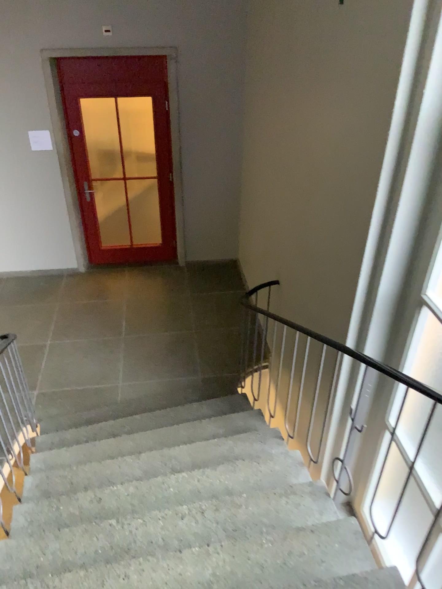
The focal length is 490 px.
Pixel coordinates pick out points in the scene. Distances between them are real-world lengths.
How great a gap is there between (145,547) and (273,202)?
286 cm

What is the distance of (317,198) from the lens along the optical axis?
307cm

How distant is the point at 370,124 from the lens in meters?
2.23

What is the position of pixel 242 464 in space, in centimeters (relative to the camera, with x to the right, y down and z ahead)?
(13, 104, 288)

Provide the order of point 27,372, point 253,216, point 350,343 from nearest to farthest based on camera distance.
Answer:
point 350,343 < point 27,372 < point 253,216

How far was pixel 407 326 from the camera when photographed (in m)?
2.50

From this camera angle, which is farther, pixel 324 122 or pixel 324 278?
pixel 324 278

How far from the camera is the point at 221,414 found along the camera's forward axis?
3672 millimetres

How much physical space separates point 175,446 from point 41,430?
119 centimetres

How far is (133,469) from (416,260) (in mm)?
1987

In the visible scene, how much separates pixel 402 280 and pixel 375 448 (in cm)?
110

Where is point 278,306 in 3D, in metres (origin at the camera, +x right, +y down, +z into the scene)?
(0.50, 0.15, 4.18)

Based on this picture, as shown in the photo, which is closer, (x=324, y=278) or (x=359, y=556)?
(x=359, y=556)

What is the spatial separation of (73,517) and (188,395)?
1830 millimetres

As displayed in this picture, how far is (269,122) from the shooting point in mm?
4137

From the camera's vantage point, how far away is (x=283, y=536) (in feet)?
7.24

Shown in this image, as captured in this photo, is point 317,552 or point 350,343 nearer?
point 317,552

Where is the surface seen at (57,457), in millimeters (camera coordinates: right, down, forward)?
(-1068, 1116, 3221)

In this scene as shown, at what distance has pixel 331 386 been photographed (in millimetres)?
2688

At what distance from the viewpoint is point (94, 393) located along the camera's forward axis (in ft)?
14.0

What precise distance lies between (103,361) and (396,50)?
3644 millimetres

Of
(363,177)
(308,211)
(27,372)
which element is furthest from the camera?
(27,372)

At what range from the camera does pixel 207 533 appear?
226cm
